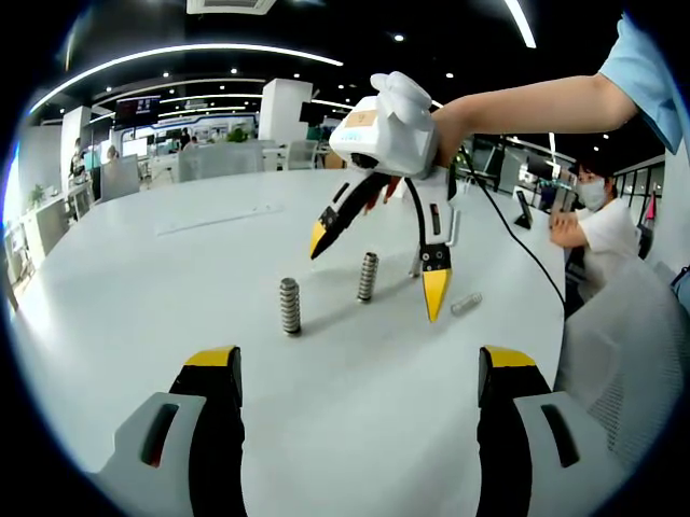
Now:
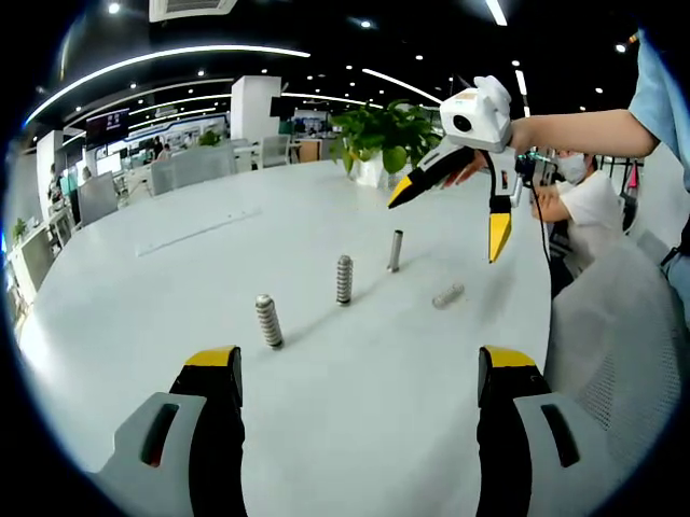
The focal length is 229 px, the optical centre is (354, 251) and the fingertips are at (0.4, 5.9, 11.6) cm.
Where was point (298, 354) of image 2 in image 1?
[314, 344]
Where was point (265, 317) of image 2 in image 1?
[288, 300]
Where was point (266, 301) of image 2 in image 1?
[291, 284]
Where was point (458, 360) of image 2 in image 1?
[468, 365]
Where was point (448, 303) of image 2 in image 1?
[466, 311]
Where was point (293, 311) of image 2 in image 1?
[314, 302]
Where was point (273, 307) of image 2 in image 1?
[297, 292]
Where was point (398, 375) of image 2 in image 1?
[412, 374]
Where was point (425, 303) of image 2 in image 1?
[443, 309]
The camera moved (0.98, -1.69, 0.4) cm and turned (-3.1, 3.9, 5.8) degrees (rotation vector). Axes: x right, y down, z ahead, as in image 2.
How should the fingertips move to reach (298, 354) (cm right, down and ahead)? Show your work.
Match in image 1: (314, 344)
Lens distortion: too large to triangulate
Depth by eye: about 18.8 cm
Right of the camera: about -5.1 cm
Down from the camera: about 9.4 cm
Offset = (right, down, depth) - fingertips = (-5.1, 9.4, 18.8) - (0.4, 5.9, 11.6) = (-5.5, 3.5, 7.2) cm
Between the fingers? no
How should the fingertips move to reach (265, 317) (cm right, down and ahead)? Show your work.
Match in image 1: (288, 300)
Lens distortion: too large to triangulate
Depth by eye: about 17.0 cm
Right of the camera: about -7.2 cm
Down from the camera: about 5.3 cm
Offset = (right, down, depth) - fingertips = (-7.2, 5.3, 17.0) - (0.4, 5.9, 11.6) = (-7.6, -0.6, 5.4) cm
Between the fingers? no
